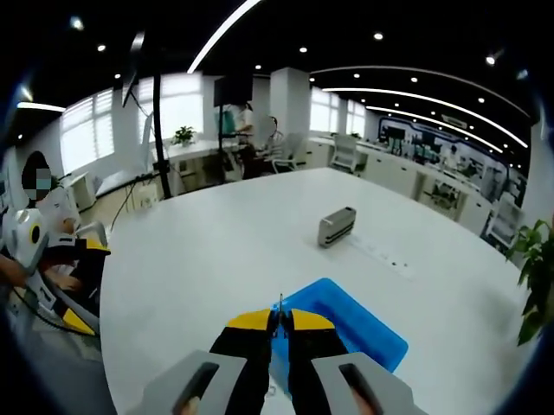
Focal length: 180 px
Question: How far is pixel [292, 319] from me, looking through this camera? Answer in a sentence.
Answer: It's roughly 9cm from the lens.

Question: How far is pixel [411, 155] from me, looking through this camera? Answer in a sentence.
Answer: It's roughly 392cm from the lens.

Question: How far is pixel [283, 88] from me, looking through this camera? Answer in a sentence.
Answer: It's roughly 326cm from the lens.

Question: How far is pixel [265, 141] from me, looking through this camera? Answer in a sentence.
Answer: It's roughly 212cm from the lens.

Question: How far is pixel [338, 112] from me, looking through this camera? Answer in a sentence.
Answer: It's roughly 525cm from the lens.

